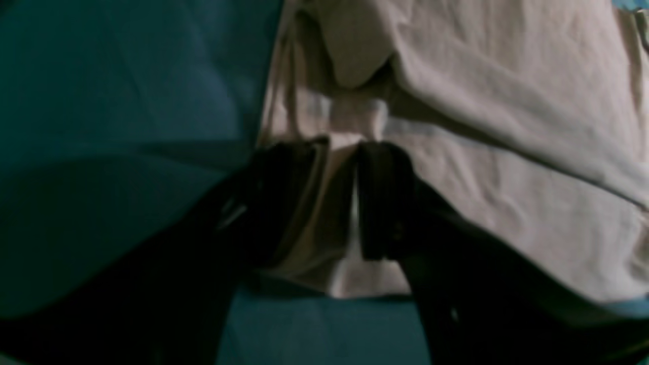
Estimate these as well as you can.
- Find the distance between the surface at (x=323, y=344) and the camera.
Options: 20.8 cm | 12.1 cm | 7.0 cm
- 12.1 cm
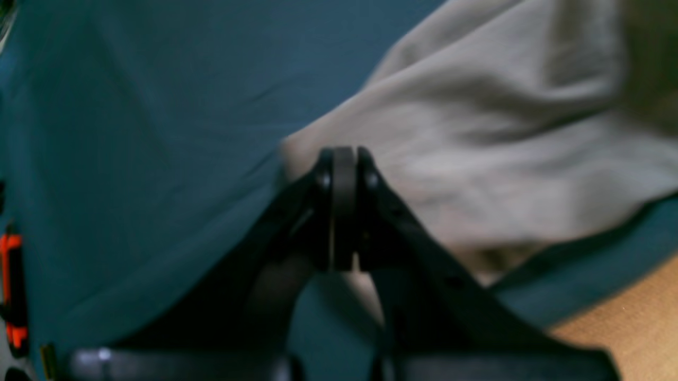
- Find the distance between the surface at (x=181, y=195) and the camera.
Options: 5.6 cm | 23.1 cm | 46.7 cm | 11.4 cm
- 23.1 cm
